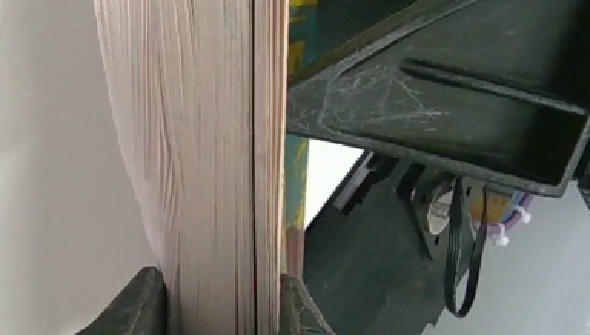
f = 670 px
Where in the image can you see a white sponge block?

I don't see any white sponge block in this image.

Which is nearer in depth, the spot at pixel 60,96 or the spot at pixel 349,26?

The closer one is the spot at pixel 60,96.

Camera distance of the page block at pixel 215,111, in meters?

It's 0.109 m away.

